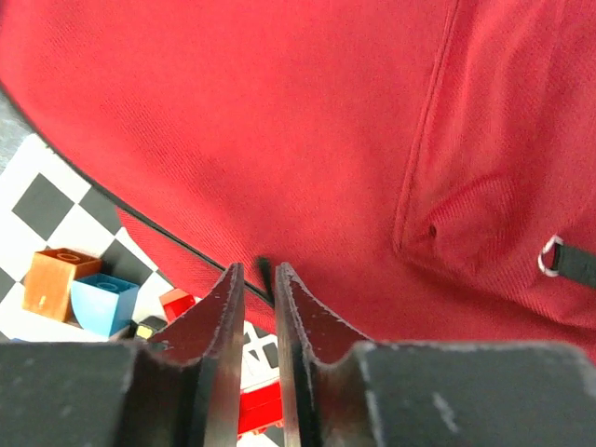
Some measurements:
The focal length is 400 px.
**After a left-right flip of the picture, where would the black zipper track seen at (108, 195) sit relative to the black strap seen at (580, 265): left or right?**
Right

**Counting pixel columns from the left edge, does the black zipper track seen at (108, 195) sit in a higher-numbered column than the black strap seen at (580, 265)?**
No

